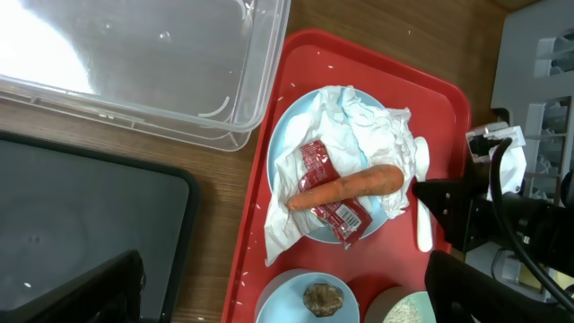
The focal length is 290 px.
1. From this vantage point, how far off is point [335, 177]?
Somewhere near 347 mm.
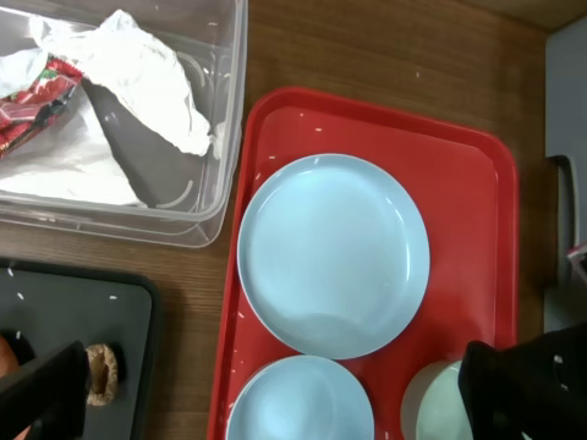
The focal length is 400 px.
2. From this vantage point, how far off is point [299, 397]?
Somewhere near 342 mm.
